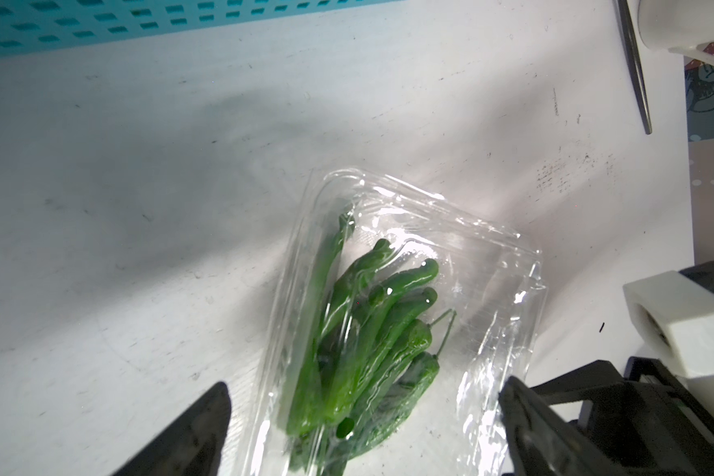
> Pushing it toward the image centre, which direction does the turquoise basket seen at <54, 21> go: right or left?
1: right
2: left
1
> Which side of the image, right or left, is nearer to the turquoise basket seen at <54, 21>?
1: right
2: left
2
